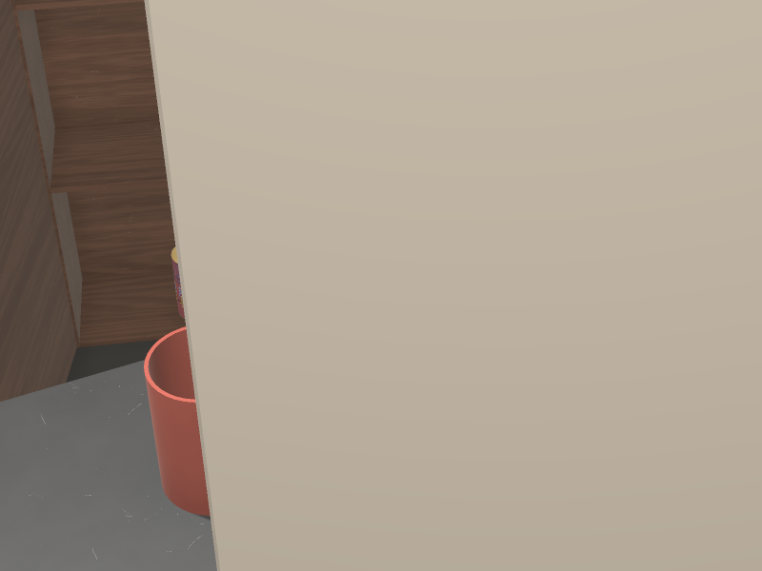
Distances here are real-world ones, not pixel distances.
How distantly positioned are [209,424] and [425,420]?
0.09 m

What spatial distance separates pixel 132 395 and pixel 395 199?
72.2 centimetres

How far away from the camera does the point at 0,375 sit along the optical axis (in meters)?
1.96

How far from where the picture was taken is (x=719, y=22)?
0.47 metres

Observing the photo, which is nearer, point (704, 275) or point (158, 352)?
point (704, 275)

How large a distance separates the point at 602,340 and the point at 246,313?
0.13 m

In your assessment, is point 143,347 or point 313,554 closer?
point 313,554

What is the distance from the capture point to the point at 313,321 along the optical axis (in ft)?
1.81

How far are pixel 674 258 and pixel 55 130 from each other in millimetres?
1887

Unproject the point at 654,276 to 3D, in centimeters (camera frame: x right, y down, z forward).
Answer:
(9.7, -0.3, 53.0)

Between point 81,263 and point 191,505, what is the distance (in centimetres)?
144.0

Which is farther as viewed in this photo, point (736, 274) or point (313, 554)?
point (313, 554)

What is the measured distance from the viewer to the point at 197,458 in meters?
1.06

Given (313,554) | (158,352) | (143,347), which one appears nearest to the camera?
(313,554)

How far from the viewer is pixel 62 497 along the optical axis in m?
1.11

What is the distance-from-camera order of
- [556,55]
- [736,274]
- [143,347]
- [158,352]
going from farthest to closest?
[143,347] → [158,352] → [736,274] → [556,55]

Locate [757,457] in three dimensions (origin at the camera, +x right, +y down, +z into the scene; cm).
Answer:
(14.7, 6.7, 58.3)

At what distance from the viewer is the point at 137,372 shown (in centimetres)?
121.9

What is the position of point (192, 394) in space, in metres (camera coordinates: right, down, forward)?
(-0.142, 0.082, 1.124)

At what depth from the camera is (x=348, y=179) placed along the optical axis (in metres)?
0.51

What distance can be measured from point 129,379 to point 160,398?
18.5 cm

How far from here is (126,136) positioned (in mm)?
2282

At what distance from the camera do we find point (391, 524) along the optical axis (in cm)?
62.0
